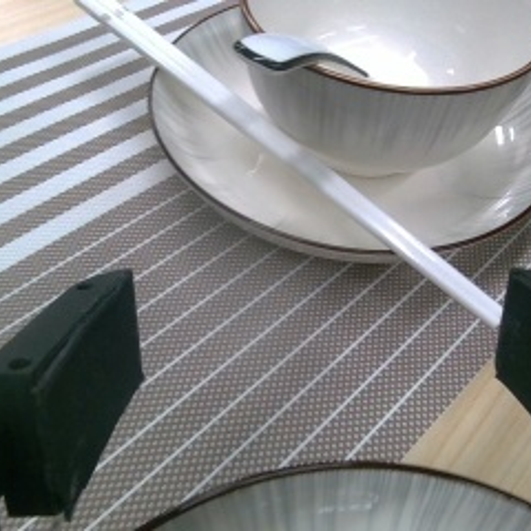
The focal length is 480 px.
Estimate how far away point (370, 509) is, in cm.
11.7
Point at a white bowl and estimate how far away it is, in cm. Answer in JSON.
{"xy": [450, 56], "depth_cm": 21.5}
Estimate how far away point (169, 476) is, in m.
0.15
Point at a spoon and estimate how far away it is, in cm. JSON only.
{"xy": [279, 51], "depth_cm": 13.2}
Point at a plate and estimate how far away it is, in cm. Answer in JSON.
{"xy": [463, 198], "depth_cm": 21.1}
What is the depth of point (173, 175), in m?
0.22
